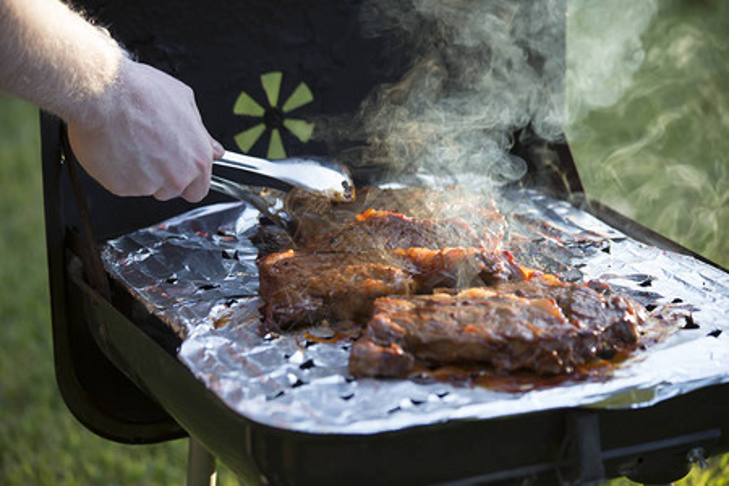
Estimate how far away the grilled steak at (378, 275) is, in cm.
137.4
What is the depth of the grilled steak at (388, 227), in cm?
144.9
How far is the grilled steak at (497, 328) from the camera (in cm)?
128.5
